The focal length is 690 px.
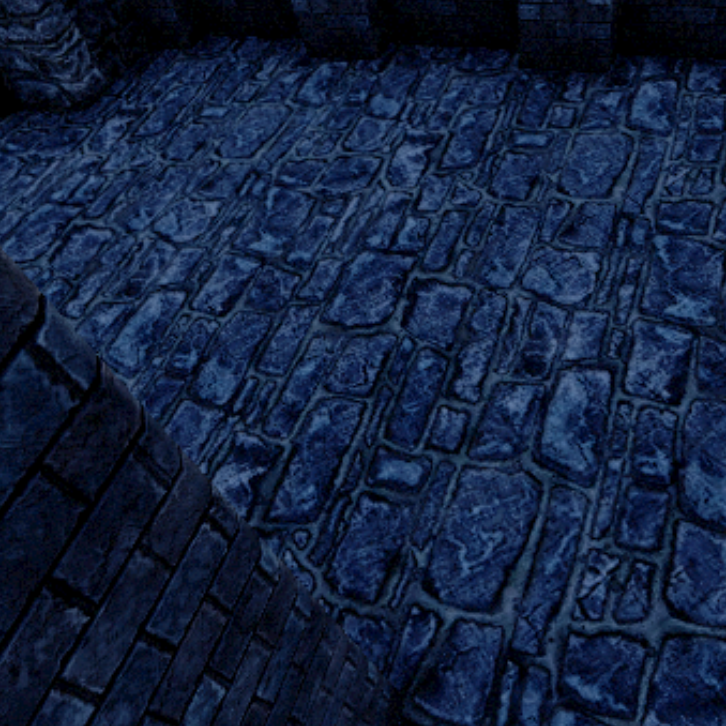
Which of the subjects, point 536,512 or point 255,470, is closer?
point 536,512

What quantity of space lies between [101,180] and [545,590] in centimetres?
644

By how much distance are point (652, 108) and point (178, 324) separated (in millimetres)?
5107

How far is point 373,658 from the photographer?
424 centimetres

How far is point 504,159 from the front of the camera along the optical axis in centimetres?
666

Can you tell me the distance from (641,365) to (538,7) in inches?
166

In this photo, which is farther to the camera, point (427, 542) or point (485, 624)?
point (427, 542)

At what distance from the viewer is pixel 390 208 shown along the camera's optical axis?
659cm

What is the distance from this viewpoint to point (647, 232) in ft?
18.7

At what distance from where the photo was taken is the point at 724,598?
392cm

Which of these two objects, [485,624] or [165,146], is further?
[165,146]

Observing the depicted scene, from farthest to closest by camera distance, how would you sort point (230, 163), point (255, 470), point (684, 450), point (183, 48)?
point (183, 48) → point (230, 163) → point (255, 470) → point (684, 450)

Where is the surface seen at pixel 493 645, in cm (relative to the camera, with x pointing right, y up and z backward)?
(80, -168, -410)

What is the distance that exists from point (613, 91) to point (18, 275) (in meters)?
7.12

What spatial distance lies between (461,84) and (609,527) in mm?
5346

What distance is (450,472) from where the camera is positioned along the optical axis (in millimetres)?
4826

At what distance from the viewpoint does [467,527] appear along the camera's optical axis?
4.56 metres

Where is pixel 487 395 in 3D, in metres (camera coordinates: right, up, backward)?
(0.96, -0.24, -5.12)

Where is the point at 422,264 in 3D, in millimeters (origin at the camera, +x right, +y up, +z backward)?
(563, 888, -6061)

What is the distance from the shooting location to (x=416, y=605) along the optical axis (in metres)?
4.36

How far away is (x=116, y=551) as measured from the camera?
1.55 m

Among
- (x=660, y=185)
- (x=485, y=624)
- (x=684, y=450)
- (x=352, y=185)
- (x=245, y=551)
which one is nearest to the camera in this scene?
(x=245, y=551)

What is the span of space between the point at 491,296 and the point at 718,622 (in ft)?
9.59
